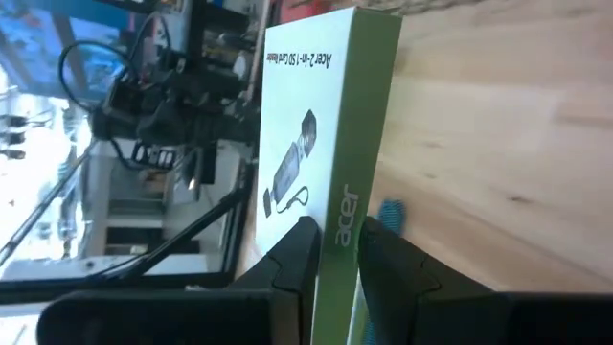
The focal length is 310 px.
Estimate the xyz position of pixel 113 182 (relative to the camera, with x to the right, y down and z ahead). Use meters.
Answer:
(-2.896, 0.112, 4.593)

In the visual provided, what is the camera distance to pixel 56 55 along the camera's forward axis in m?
1.00

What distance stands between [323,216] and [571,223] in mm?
172

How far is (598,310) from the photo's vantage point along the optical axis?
0.04 m

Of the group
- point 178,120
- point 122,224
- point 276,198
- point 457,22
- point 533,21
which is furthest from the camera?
point 122,224

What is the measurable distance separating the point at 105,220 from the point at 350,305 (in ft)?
17.79

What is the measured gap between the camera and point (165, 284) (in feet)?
2.20

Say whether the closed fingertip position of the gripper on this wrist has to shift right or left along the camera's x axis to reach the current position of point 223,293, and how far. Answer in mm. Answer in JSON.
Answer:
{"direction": "left", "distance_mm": 20}

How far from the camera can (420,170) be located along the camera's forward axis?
284 millimetres

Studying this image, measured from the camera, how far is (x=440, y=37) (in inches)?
10.94

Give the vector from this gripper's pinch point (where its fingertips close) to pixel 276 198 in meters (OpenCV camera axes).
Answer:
(-0.024, -0.008, 0.028)

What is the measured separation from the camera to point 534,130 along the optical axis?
0.20 meters

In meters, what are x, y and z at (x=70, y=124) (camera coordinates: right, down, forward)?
(-3.111, -0.667, 4.026)

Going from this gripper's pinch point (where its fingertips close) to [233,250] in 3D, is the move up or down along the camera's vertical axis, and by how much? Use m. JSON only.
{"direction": "down", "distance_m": 0.158}

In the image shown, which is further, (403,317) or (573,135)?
(573,135)

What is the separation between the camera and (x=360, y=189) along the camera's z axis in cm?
9.4

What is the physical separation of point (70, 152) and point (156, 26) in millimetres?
4106

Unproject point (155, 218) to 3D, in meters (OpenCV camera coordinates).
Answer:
(-2.386, 0.688, 4.846)

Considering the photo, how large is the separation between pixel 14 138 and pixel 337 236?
5101mm

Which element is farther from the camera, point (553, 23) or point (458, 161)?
point (458, 161)

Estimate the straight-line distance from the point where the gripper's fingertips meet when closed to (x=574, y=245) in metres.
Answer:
0.16

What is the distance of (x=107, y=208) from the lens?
4.58 metres

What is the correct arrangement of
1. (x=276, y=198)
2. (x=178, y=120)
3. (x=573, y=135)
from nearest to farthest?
(x=276, y=198)
(x=573, y=135)
(x=178, y=120)

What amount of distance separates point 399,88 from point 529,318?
0.31m

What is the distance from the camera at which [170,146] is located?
457 millimetres

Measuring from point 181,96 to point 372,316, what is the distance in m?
0.47
